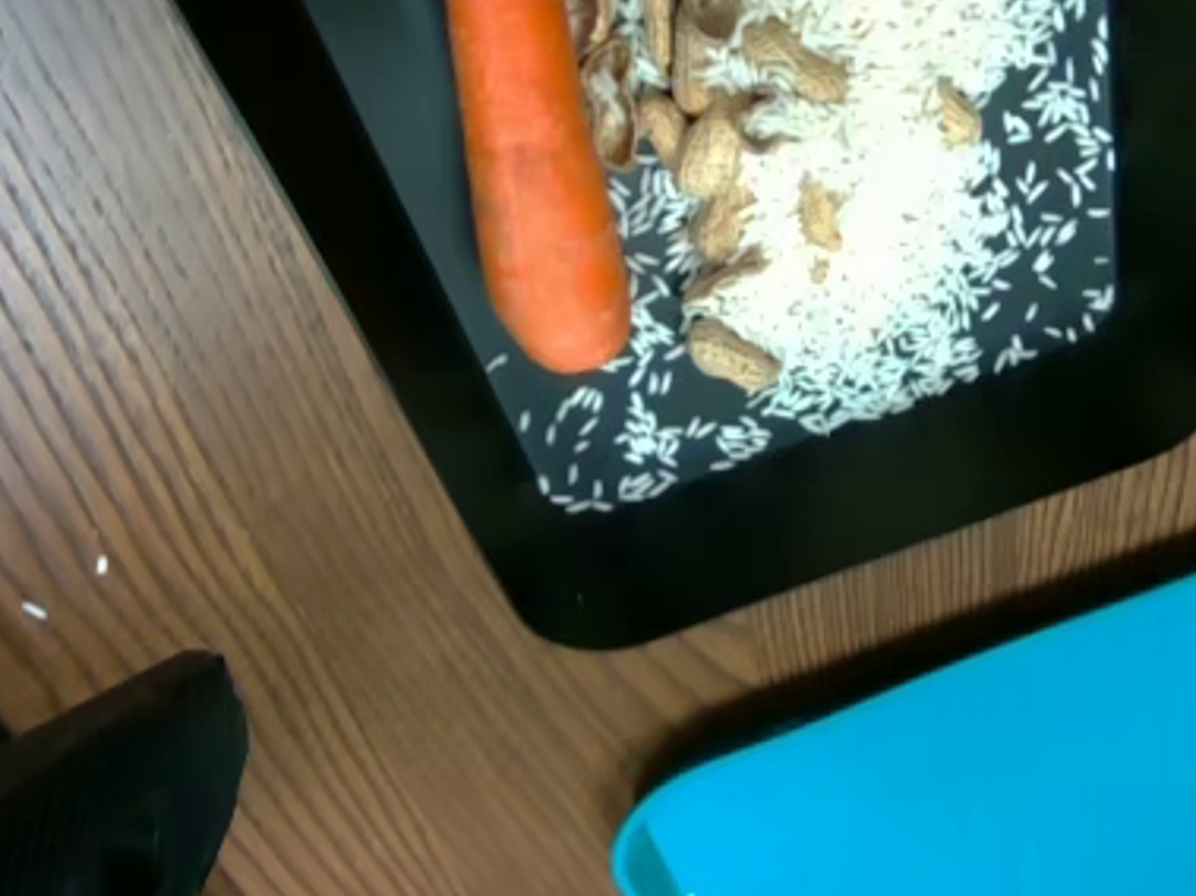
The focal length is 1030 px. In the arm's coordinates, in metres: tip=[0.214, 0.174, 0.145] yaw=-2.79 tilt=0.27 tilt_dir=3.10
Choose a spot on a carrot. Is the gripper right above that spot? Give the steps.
Carrot: at (550, 247)
Where the gripper would land: (571, 184)
Gap right in the image ~ -0.005 m
Gap up in the image ~ -0.012 m
Image right, in the arm's axes = (cos(yaw), sin(yaw)) = (cos(-2.79), sin(-2.79)) = (-0.939, -0.344)
Image up, in the arm's axes = (-sin(yaw), cos(yaw)) = (0.344, -0.939)
Move = gap right * image right + gap up * image up = -0.005 * (-0.939, -0.344) + (-0.012) * (0.344, -0.939) = (0.001, 0.013) m
Goal = tip + move = (0.214, 0.174) + (0.001, 0.013) = (0.215, 0.187) m
Distance to move = sqrt(0.001**2 + 0.013**2) = 0.013 m
Lined up (within 0.02 m)? 0.013 < 0.02, so yes
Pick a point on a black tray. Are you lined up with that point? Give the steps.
Black tray: at (626, 575)
Where the gripper would land: (571, 184)
Gap right in the image ~ 0.006 m
Gap up in the image ~ -0.114 m
Image right, in the arm's axes = (cos(yaw), sin(yaw)) = (cos(-2.79), sin(-2.79)) = (-0.939, -0.344)
Image up, in the arm's axes = (-sin(yaw), cos(yaw)) = (0.344, -0.939)
Move = gap right * image right + gap up * image up = 0.006 * (-0.939, -0.344) + (-0.114) * (0.344, -0.939) = (-0.045, 0.105) m
Goal = tip + move = (0.214, 0.174) + (-0.045, 0.105) = (0.169, 0.279) m
Distance to move = sqrt((-0.045)**2 + 0.105**2) = 0.114 m
Lined up (within 0.02 m)? 0.114 >= 0.02, so no
